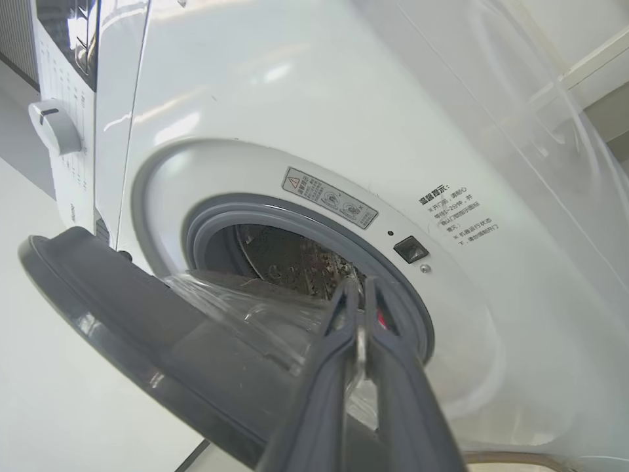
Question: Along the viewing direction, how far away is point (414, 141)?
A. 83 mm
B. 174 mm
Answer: B.

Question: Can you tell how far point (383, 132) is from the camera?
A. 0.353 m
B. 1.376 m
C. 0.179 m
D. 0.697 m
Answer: C.

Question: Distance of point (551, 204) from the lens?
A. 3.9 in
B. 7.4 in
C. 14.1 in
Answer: B.

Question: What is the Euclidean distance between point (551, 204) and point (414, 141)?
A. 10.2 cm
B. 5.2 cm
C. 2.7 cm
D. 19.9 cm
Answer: A.

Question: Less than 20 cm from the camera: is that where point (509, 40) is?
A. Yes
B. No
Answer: B.

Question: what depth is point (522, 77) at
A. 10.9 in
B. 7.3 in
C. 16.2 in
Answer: A.

